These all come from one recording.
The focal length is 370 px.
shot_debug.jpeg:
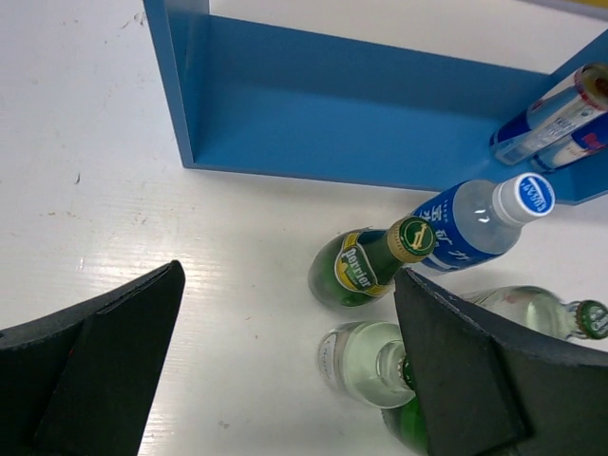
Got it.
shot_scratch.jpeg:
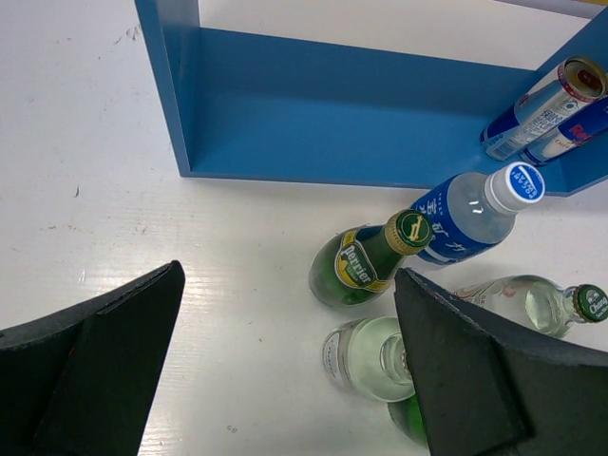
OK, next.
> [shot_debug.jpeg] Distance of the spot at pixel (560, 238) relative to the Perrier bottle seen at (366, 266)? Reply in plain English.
About 35.5 cm apart.
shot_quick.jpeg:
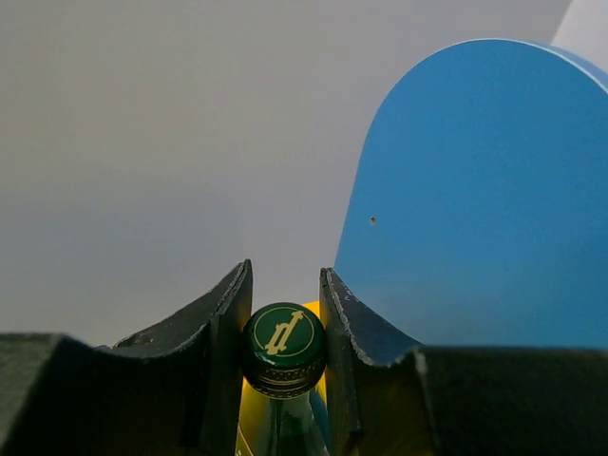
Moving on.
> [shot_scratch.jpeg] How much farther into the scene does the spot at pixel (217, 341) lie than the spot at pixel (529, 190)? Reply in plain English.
Close to 13.1 cm.
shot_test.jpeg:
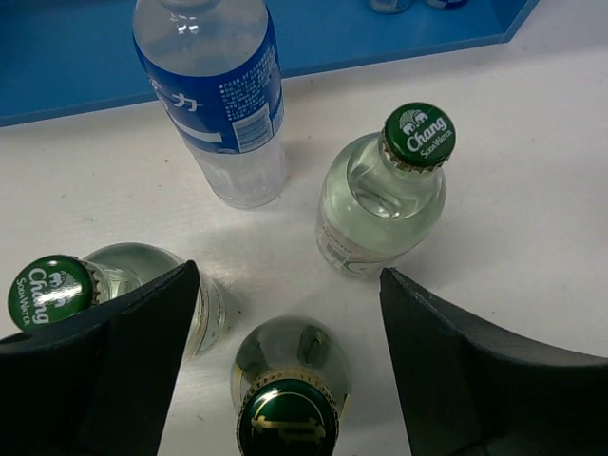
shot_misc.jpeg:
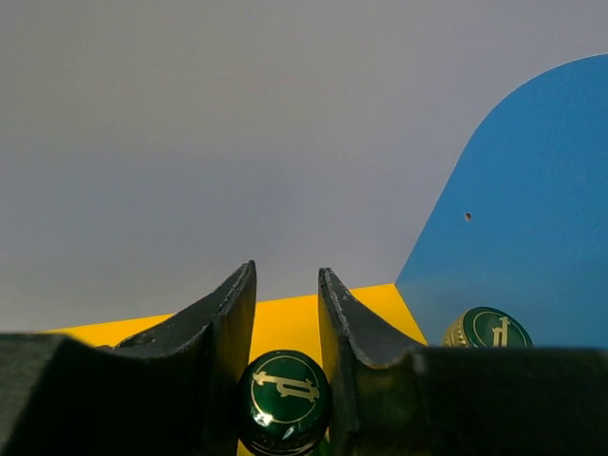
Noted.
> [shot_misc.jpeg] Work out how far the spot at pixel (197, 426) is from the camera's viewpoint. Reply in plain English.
That's 6.6 cm.
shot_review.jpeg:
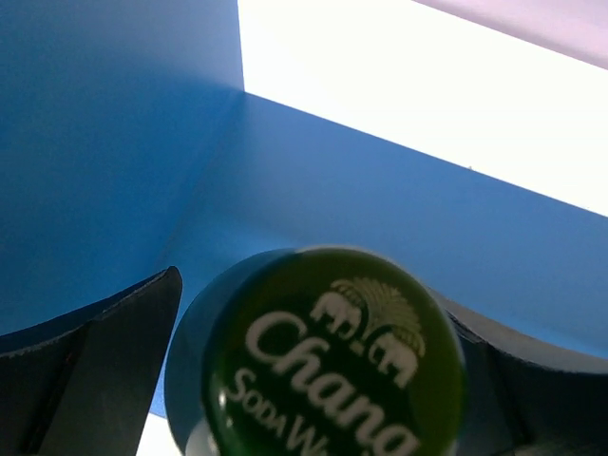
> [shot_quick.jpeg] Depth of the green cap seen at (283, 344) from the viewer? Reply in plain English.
10.7 cm or so.
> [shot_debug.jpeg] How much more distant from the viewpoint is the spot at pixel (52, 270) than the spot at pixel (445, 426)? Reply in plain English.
It's 25.4 cm deeper.
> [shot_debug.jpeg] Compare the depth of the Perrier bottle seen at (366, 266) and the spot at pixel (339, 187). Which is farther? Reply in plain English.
That's the spot at pixel (339, 187).
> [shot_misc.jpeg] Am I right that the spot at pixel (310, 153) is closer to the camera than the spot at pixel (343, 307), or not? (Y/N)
N
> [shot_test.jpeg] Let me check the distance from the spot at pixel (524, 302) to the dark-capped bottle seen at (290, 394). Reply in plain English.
They're about 26.2 cm apart.
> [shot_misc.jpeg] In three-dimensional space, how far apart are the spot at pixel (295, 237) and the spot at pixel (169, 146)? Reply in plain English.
It comes to 12.1 cm.
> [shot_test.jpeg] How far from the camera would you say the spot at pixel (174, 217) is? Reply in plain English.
Approximately 30.1 cm.
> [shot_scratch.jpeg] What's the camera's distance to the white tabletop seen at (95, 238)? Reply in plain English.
It's 37.1 cm away.
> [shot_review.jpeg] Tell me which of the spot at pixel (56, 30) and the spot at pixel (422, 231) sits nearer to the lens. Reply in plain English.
The spot at pixel (56, 30).
